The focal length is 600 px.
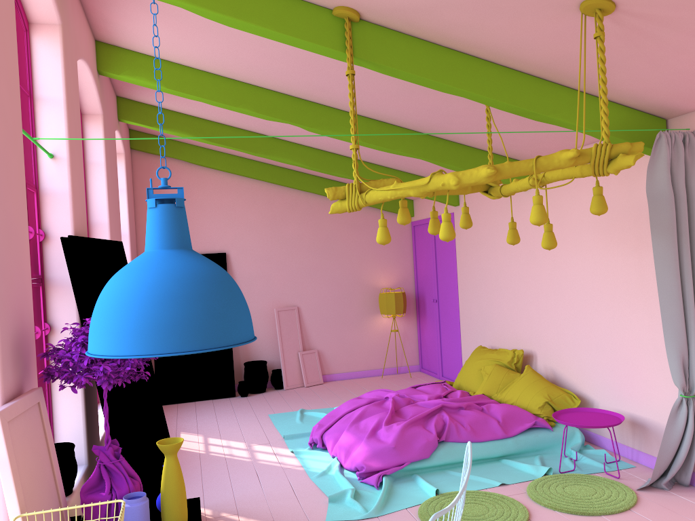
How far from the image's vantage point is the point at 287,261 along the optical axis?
9.76 m

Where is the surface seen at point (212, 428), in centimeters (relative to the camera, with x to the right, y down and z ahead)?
(-165, 197, 737)

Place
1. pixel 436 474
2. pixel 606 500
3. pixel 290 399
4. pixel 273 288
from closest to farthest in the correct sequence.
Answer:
pixel 606 500
pixel 436 474
pixel 290 399
pixel 273 288

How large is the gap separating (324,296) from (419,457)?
190 inches

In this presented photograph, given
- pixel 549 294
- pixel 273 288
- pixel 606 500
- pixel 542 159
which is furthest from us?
pixel 273 288

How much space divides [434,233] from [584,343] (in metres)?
2.63

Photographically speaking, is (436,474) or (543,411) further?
(543,411)

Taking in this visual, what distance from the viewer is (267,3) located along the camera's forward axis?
13.1 ft

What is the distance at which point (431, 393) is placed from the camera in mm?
6989

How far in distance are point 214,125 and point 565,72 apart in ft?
15.2

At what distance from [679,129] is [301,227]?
621cm

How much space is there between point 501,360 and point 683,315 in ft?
8.62

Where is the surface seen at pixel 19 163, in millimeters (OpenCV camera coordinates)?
(-1442, -459, 2645)

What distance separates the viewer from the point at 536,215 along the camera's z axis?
11.2 ft

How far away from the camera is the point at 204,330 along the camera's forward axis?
68.6 inches

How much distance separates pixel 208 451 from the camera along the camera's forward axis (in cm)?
644

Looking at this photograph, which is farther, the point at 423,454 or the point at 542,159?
the point at 423,454

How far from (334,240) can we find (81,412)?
6.38 metres

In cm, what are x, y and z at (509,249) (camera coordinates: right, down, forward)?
(196, -21, 730)

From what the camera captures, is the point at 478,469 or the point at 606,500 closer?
the point at 606,500

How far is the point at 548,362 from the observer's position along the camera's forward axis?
21.8ft

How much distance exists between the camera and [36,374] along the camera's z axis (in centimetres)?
272

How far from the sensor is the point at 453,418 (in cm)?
581
